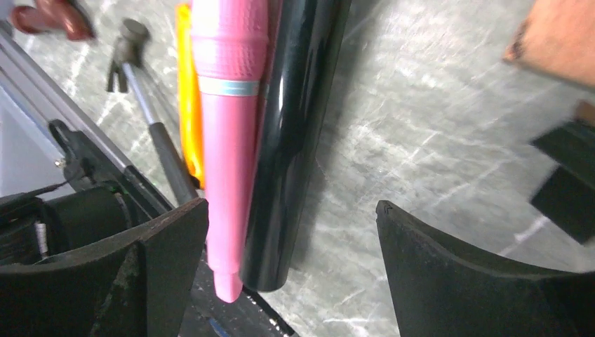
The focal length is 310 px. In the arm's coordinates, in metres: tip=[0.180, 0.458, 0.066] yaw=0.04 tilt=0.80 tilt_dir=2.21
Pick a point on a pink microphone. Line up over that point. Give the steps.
Pink microphone: pixel (230, 21)
Going straight down, the gripper lands at: (337, 178)
Offset right in the picture ≈ -0.043 m
Offset up in the picture ≈ 0.091 m
Picture right, in the arm's axes = (cos(yaw), sin(yaw)) = (cos(0.04), sin(0.04)) = (0.999, 0.040)
Picture up, in the arm's axes = (-sin(yaw), cos(yaw)) = (-0.040, 0.999)
Move = offset right * picture right + offset up * picture up = -0.043 * (0.999, 0.040) + 0.091 * (-0.040, 0.999) = (-0.047, 0.089) m
New position = tip + move = (0.180, 0.458) + (-0.047, 0.089) = (0.133, 0.547) m
Length of the move = sqrt((-0.047)^2 + 0.089^2) = 0.101 m
Lined up before moving (within 0.02 m)? 0.101 >= 0.02, so no
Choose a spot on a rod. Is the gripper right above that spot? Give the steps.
Rod: pixel (313, 20)
Going straight down, the gripper lands at: (337, 178)
Offset right in the picture ≈ 0.001 m
Offset up in the picture ≈ 0.087 m
Picture right, in the arm's axes = (cos(yaw), sin(yaw)) = (cos(0.04), sin(0.04)) = (0.999, 0.040)
Picture up, in the arm's axes = (-sin(yaw), cos(yaw)) = (-0.040, 0.999)
Move = offset right * picture right + offset up * picture up = 0.001 * (0.999, 0.040) + 0.087 * (-0.040, 0.999) = (-0.002, 0.087) m
New position = tip + move = (0.180, 0.458) + (-0.002, 0.087) = (0.178, 0.545) m
Length of the move = sqrt((-0.002)^2 + 0.087^2) = 0.087 m
Lined up (within 0.02 m)? 0.087 >= 0.02, so no
